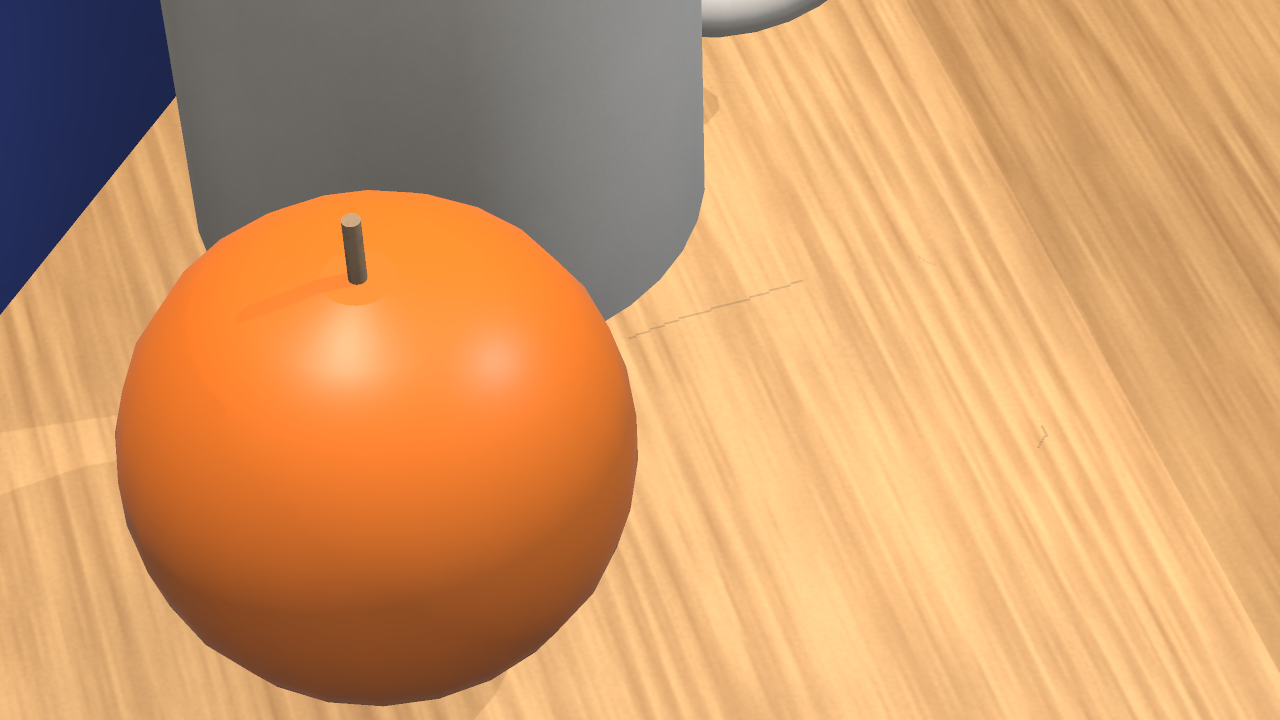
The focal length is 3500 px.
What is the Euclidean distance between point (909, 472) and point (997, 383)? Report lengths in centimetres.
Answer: 2.2
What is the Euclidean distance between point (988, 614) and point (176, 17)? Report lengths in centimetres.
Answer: 14.2
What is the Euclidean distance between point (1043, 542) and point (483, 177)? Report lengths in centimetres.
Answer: 9.4
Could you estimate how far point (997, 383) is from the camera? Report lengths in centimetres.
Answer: 51.3
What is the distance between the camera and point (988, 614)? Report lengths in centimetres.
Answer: 48.3
